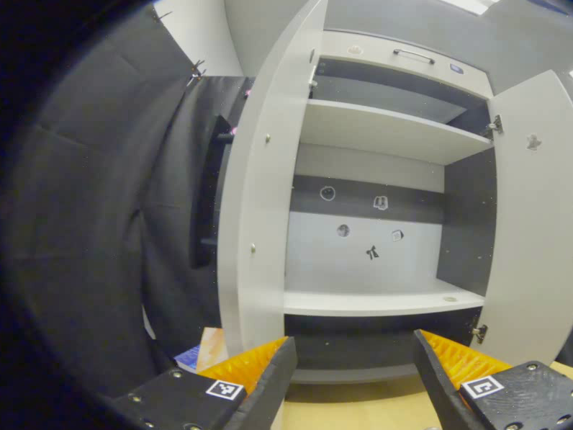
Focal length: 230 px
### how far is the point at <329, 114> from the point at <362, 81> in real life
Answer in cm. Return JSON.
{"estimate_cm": 18.8}

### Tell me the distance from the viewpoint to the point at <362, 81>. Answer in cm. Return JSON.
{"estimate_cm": 51.1}

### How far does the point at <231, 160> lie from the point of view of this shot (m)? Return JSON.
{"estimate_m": 0.151}

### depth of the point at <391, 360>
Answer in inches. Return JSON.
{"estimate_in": 17.0}

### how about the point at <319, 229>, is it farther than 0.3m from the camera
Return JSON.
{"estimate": true}

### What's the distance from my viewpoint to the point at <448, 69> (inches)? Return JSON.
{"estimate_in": 15.1}

